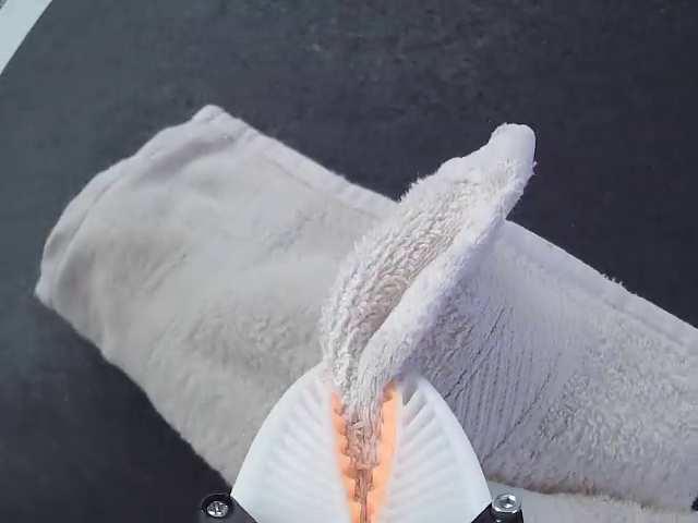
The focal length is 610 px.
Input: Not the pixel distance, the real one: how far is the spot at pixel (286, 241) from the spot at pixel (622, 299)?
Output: 13.4 centimeters
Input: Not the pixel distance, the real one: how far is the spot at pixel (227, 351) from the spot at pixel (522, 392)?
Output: 11.4 centimeters
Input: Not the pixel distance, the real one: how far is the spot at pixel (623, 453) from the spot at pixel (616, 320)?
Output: 4.7 centimeters
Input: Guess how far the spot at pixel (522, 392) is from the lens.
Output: 18.8 centimeters
